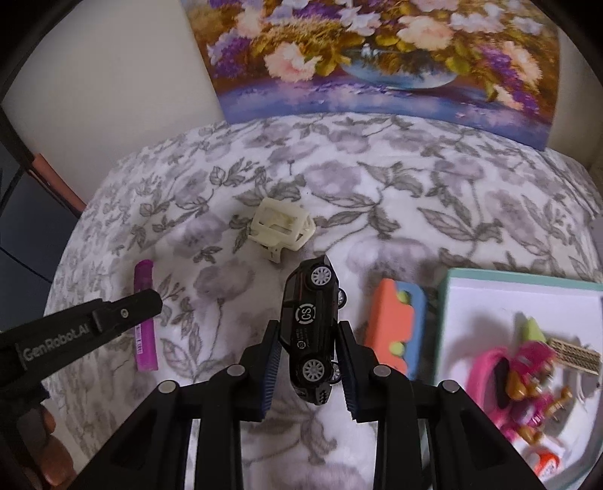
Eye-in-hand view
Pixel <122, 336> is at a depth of 0.215 m.
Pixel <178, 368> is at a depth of 0.185 m.
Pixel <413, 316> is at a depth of 0.147 m.
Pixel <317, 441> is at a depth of 0.138 m.
